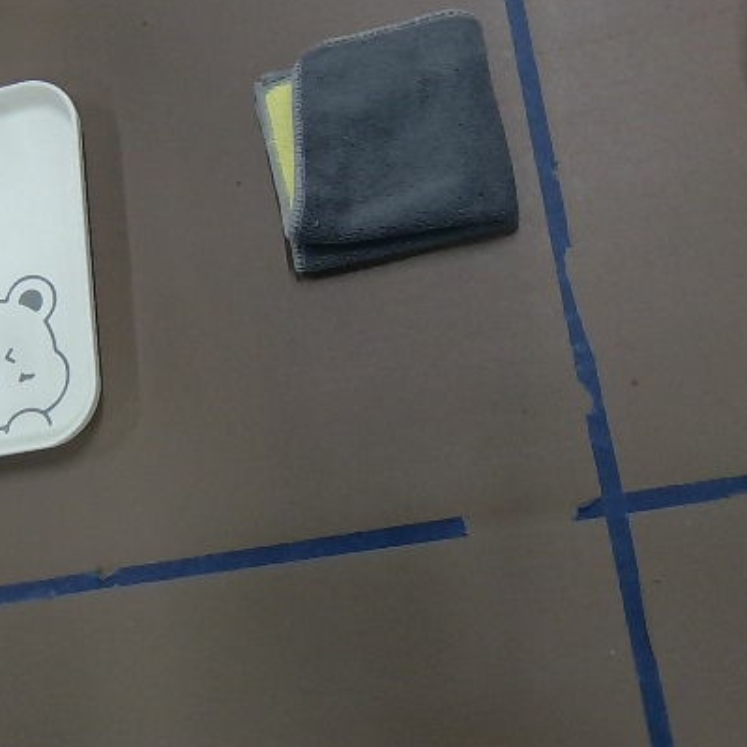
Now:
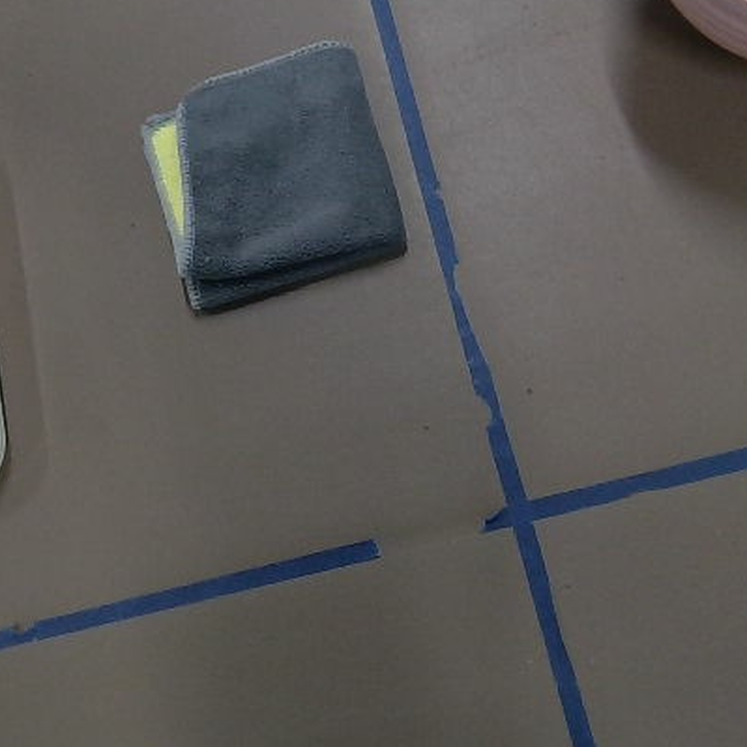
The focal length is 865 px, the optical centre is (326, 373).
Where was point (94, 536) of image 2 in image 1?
[181, 489]
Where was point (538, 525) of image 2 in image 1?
[632, 517]
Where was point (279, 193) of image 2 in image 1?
[393, 162]
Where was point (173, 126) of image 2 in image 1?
[288, 86]
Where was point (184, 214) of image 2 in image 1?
[294, 176]
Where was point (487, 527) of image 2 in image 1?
[579, 515]
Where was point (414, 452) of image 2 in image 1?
[511, 434]
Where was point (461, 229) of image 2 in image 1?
[576, 212]
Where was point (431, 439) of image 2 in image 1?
[529, 422]
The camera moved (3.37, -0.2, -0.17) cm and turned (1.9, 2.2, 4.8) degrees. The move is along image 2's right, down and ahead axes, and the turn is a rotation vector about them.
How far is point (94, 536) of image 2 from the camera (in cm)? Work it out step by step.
Same point in image 1: (181, 489)
Lens distortion: small
Without the rotation = (181, 489) rotated by (-1.9, -2.2, -4.8) degrees = (157, 533)
Parallax in x = 157 - 94 = 63 px
Pixels from centre = 157 - 326 = -169 px
Depth = (focal length * move right - pixels from centre * move ahead) / parallax = (865 * 3.37 - (-169) * (-0.17)) / 63 = (2915.05 - 28.73) / 63 = 2886.32 / 63 = 45.8 cm
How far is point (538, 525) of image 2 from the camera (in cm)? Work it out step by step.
Same point in image 1: (632, 517)
Lens distortion: small
Without the rotation = (632, 517) rotated by (-1.9, -2.2, -4.8) degrees = (609, 520)
Parallax in x = 609 - 538 = 71 px
Pixels from centre = 609 - 326 = 283 px
Depth = (focal length * move right - pixels from centre * move ahead) / parallax = (865 * 3.37 - 283 * (-0.17)) / 71 = (2915.05 - (-48.11)) / 71 = 2963.16 / 71 = 41.7 cm
